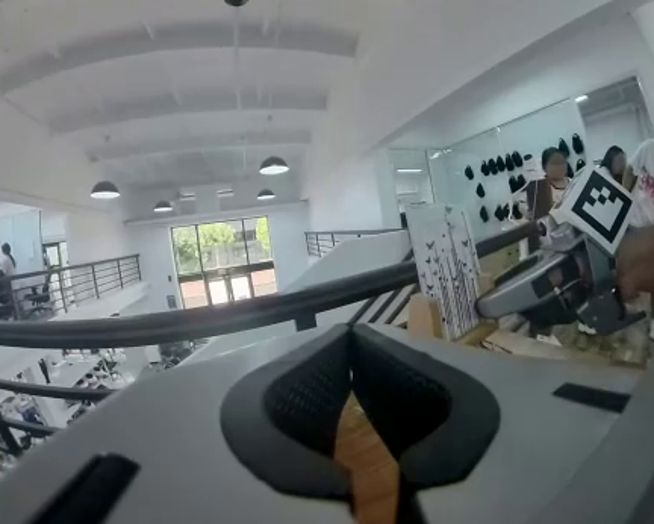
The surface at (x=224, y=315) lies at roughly 59.6cm from the camera.
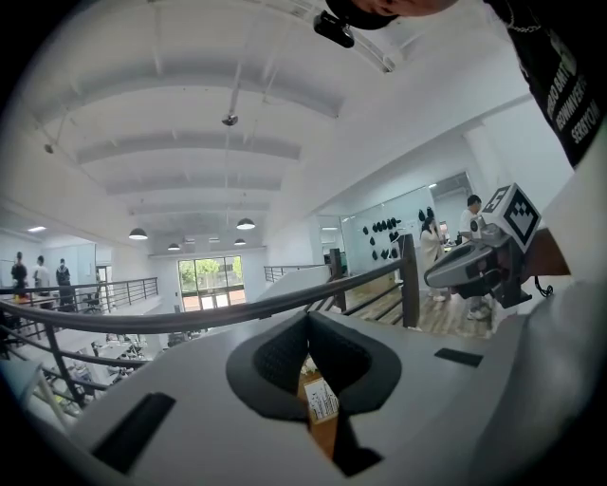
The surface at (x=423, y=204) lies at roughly 257.3cm from the camera.
